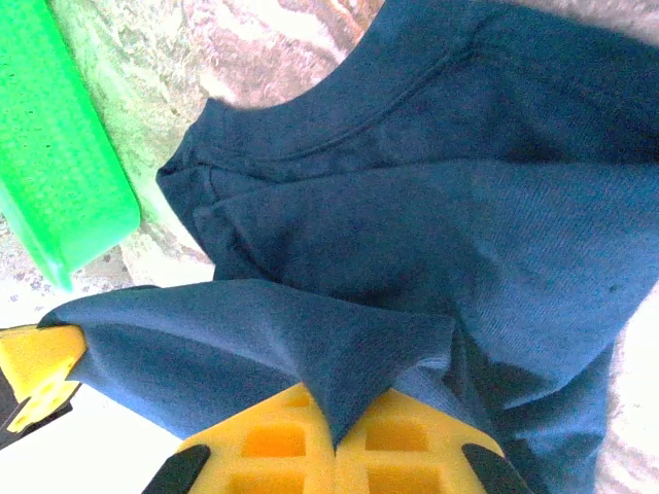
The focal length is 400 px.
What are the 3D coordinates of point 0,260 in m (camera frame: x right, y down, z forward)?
(-0.454, 0.018, 0.547)

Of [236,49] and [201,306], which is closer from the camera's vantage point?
[201,306]

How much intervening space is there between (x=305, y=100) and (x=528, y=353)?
0.13m

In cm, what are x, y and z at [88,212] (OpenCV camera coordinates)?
(-22.4, -3.2, 36.8)

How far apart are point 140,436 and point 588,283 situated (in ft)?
2.63

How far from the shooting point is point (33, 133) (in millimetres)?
329

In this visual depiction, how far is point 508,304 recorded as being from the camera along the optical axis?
112 millimetres

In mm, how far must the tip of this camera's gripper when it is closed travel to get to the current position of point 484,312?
56

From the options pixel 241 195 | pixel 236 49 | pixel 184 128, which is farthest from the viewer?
pixel 184 128

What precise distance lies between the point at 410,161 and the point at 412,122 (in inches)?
0.50

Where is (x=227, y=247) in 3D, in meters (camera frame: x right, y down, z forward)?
(-0.064, 0.000, 0.249)

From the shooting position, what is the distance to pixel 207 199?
251mm

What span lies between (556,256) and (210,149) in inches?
7.60

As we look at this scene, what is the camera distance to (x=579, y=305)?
99 millimetres

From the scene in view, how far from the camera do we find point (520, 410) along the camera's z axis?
14.0cm

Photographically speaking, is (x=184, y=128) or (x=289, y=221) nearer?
(x=289, y=221)

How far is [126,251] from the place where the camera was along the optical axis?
0.56 meters

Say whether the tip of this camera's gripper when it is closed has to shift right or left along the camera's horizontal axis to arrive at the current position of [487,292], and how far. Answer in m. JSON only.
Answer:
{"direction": "right", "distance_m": 0.044}

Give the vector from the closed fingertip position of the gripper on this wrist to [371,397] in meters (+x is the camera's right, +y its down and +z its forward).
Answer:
(0.007, -0.006, -0.016)

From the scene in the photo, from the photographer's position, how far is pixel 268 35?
171 millimetres

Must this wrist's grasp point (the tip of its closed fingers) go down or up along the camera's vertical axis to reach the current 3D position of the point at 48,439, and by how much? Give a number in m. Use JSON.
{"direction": "down", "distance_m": 0.261}

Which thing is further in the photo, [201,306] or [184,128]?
[184,128]

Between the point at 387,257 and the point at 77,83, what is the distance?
0.36m

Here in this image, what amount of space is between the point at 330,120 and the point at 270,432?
0.12 m

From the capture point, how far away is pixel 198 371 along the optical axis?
0.16m

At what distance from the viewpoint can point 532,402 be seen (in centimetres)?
13.7

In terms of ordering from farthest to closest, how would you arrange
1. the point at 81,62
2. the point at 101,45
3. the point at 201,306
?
1. the point at 81,62
2. the point at 101,45
3. the point at 201,306
